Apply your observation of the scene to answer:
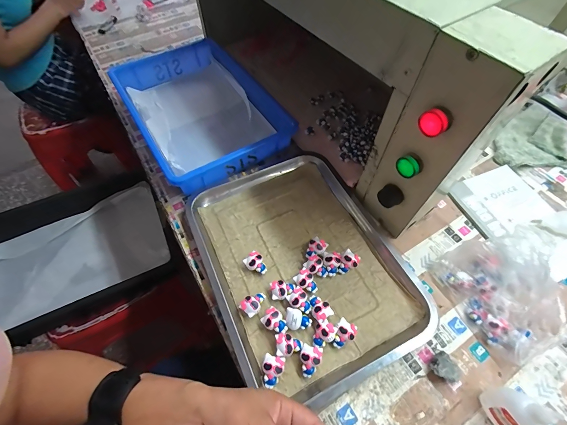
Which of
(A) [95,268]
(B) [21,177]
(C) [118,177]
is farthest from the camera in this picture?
(B) [21,177]

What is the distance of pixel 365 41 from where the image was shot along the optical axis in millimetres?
326

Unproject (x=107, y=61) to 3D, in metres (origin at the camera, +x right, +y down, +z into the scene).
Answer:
(-0.497, -0.428, 0.791)

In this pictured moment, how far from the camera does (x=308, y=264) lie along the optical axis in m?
0.408

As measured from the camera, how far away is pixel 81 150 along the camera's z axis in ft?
3.645

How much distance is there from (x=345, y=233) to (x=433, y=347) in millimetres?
189

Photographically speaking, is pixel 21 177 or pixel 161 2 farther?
pixel 21 177

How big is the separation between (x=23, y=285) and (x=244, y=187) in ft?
1.972

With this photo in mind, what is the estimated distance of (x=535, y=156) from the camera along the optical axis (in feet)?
1.747

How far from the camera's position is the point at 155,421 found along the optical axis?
258mm

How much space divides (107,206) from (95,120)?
455mm

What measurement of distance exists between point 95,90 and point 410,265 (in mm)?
1168

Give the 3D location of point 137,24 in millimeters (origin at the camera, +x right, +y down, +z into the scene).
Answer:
(-475, -613, 911)

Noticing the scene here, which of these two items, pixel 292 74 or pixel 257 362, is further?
pixel 292 74

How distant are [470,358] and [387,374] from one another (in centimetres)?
11.0

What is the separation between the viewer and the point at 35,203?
711 mm

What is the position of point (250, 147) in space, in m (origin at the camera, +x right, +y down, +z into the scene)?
(-0.057, -0.111, 0.479)

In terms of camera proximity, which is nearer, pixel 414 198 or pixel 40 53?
pixel 414 198

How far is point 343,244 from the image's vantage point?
0.443m

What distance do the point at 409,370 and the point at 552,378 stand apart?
0.573 feet

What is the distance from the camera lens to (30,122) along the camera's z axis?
1020 millimetres

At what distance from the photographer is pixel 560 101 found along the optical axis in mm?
591

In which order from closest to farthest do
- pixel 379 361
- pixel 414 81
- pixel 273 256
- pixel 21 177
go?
pixel 414 81 < pixel 379 361 < pixel 273 256 < pixel 21 177
